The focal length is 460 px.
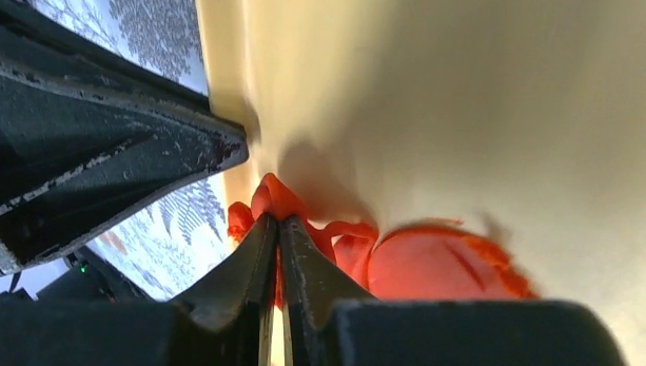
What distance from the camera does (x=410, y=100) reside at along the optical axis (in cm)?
11.5

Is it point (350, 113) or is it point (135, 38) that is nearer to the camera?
point (350, 113)

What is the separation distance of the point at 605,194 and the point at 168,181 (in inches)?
4.70

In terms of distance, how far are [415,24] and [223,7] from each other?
58 mm

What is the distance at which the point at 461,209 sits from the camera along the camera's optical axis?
0.406 ft

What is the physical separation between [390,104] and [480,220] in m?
0.038

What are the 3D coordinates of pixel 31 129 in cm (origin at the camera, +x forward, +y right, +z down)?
(11.7, -8.0, -1.5)

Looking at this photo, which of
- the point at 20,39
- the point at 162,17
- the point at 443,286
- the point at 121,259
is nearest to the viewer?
the point at 20,39

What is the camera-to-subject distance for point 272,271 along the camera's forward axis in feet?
0.393

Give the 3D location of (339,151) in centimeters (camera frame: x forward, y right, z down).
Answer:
(13.9, 0.5, -1.0)

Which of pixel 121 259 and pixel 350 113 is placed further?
pixel 121 259

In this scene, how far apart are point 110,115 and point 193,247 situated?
0.526 feet

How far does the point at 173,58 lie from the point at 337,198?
86mm

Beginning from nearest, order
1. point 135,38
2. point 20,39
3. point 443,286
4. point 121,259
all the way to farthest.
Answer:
point 20,39
point 443,286
point 135,38
point 121,259

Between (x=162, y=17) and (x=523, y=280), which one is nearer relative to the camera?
(x=523, y=280)

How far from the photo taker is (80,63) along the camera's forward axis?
0.116m

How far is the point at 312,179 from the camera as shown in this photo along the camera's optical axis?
0.509ft

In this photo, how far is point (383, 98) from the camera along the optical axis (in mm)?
119

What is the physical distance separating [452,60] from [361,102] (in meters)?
0.029

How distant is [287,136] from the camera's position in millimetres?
150

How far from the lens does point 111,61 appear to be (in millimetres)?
129

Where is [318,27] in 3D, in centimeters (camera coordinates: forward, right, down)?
(11.9, -0.1, -4.1)

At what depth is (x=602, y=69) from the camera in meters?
0.086
